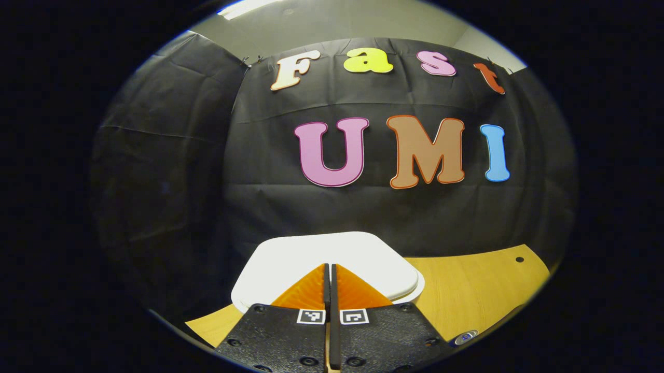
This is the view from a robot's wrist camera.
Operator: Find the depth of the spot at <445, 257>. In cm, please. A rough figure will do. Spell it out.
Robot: forty-six centimetres
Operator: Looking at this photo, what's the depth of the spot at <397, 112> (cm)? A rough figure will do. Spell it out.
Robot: fifty-four centimetres
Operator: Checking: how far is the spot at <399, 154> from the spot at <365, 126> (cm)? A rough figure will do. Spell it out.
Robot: seventeen centimetres
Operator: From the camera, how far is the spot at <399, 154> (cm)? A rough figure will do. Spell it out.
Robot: fifty-five centimetres
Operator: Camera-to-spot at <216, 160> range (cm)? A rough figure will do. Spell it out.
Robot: sixty-three centimetres
